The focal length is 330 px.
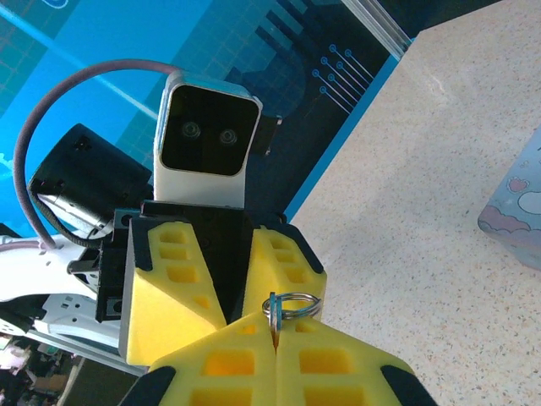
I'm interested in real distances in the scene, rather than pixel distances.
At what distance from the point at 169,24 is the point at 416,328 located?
0.715 meters

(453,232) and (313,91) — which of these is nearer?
(453,232)

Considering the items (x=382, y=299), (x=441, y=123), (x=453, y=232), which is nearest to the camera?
(x=453, y=232)

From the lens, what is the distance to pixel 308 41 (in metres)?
0.780

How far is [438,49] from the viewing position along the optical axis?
0.665 meters

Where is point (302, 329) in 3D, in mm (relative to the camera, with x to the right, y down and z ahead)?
(7, 30, 81)

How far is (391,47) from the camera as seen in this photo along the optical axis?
32.67 inches

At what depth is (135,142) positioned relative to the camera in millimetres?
702

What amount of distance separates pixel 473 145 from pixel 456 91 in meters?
0.145

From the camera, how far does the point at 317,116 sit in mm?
829

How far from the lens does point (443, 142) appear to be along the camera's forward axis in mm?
507

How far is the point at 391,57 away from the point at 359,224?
525mm

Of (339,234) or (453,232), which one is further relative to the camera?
(339,234)

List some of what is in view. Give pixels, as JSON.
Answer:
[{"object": "key ring", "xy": [292, 304]}]

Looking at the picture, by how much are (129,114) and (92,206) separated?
0.542 meters

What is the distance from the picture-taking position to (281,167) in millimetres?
829

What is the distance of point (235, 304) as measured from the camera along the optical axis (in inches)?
6.83

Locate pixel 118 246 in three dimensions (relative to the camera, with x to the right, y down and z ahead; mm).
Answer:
(-77, 20, 166)
